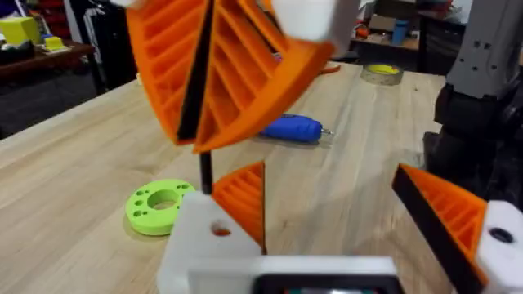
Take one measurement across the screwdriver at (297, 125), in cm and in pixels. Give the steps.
True size: about 4.4 cm
Endpoints: (296, 140), (299, 115)
Size in pixels = sqrt((299 - 296)^2 + (140 - 115)^2) = 25 px
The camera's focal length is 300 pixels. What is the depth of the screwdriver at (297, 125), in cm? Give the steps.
Depth = focal length * true size / size in pixels = 300 * 4.4 / 25 = 52.8 cm
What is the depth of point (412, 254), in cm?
33.9
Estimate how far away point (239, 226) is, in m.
0.136
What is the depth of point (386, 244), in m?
0.350
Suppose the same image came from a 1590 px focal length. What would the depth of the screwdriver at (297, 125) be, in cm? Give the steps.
Depth = focal length * true size / size in pixels = 1590 * 4.4 / 25 = 279.8 cm
